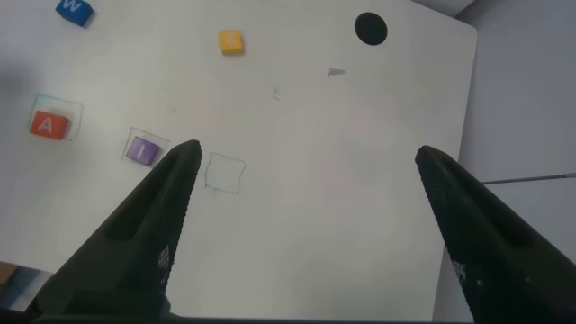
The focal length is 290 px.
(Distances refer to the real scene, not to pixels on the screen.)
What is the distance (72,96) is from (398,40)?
1.650 ft

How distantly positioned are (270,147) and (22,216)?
12.73 inches

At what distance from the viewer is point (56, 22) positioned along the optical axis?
39.1 centimetres

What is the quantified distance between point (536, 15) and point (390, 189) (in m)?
0.330

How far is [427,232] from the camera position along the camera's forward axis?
46.1 cm

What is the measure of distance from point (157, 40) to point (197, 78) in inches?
3.04

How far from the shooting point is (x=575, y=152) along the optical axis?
34.0 cm

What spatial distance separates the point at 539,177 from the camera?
1.224 feet

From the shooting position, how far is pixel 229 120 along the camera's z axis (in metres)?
0.422

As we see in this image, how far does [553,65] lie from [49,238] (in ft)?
2.259

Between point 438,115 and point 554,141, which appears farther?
point 438,115

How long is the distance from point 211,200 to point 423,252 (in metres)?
0.335

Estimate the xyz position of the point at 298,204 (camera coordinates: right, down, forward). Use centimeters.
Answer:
(1.8, 5.7, 42.7)

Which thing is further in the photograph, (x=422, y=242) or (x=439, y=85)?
(x=439, y=85)

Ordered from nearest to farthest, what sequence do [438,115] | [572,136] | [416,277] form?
[572,136], [416,277], [438,115]

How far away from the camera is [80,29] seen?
1.301 ft

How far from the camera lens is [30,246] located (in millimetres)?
354

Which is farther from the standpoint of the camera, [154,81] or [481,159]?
[481,159]

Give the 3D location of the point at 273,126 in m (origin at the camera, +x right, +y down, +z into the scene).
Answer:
(-0.019, -0.057, 0.434)

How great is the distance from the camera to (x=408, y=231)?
455mm

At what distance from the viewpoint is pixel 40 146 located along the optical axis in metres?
0.370

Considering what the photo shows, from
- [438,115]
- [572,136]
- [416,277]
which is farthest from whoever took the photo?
[438,115]

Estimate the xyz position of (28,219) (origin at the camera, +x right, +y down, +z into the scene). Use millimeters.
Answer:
(-319, 67, 357)
